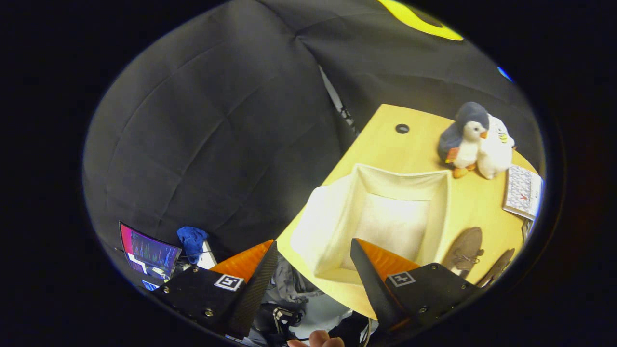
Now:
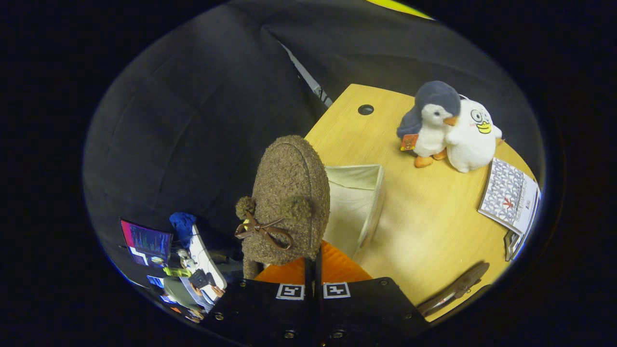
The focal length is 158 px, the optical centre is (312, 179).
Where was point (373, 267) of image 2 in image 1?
hidden
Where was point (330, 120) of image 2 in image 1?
[369, 139]
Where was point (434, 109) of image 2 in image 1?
[474, 125]
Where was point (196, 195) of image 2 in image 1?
[212, 210]
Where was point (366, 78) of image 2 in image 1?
[396, 98]
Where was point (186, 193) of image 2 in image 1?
[201, 206]
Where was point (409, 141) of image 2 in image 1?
[453, 154]
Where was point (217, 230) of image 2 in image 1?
[229, 249]
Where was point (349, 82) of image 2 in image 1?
[380, 102]
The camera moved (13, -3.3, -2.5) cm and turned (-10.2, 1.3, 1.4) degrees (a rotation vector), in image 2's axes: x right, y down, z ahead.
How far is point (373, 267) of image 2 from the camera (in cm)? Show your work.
Same point in image 1: hidden, so can't triangulate
Depth ≈ 30.8 cm
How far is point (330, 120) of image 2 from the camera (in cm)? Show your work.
Same point in image 1: (369, 139)
Lens distortion: too large to triangulate
Depth ≈ 53.3 cm
